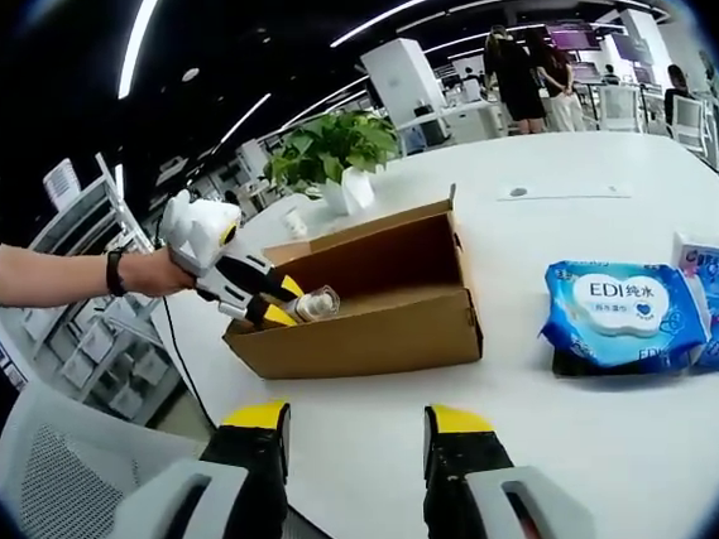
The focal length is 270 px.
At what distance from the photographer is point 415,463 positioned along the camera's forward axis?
0.564 ft

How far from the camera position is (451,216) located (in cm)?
29.4

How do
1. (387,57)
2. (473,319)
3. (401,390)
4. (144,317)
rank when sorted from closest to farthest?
(473,319)
(401,390)
(144,317)
(387,57)

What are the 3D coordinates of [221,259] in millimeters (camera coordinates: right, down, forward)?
(-161, -13, 283)

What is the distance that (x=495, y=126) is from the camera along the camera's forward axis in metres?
2.700

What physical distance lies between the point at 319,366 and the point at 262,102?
5808mm

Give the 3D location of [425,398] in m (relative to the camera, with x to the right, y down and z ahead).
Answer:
(0.062, 0.119, 0.223)

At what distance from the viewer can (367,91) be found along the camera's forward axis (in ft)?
16.841

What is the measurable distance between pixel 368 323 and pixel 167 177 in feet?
20.088

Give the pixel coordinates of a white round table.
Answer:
[573, 436]

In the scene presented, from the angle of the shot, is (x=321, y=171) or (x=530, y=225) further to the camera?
(x=321, y=171)

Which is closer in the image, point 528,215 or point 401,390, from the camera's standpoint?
point 401,390

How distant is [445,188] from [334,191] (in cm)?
30.2

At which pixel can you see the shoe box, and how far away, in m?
(370, 322), 0.224 m

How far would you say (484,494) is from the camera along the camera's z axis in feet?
0.140

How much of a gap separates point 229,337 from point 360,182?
0.577 m

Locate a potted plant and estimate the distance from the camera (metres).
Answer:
[339,152], 0.643 metres

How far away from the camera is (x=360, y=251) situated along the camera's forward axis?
369mm

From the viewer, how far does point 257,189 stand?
199.81 inches

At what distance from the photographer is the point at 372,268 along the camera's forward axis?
1.245 ft
